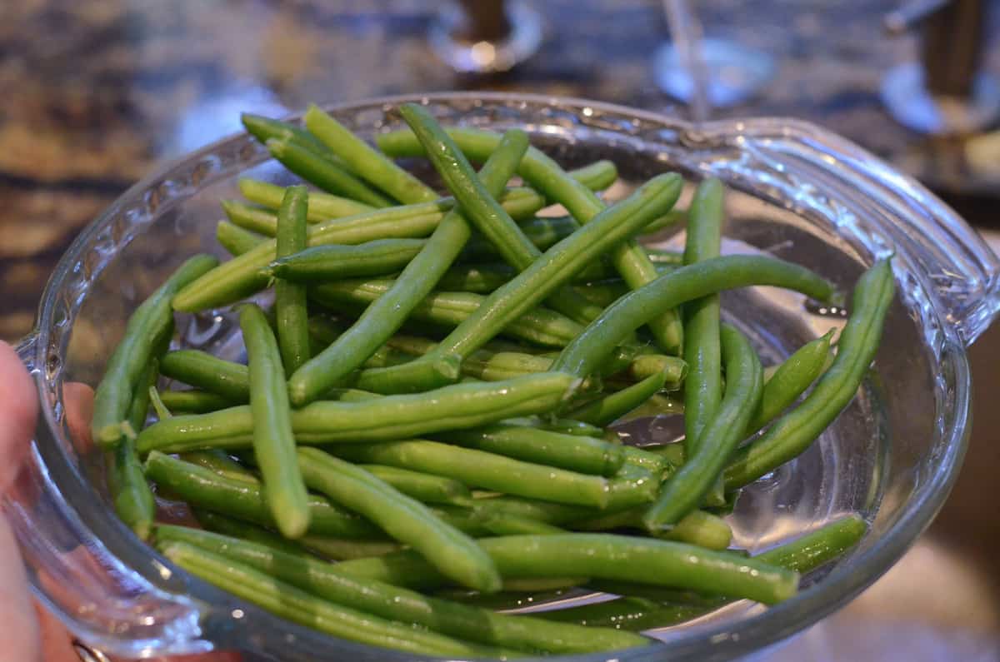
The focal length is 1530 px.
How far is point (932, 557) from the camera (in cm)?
45.9
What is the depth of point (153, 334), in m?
0.396
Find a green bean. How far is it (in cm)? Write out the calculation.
Location: (405, 599)
Edge pixels: (157, 531), (641, 643)
Size in the image = √((641 - 157)² + (643 - 531)²) = 497 px
Physical size ≈ 11.0 cm
Distance = focal length · physical size / size in the image = 1530 · 11.0 / 497 = 33.9 cm
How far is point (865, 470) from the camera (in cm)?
39.8
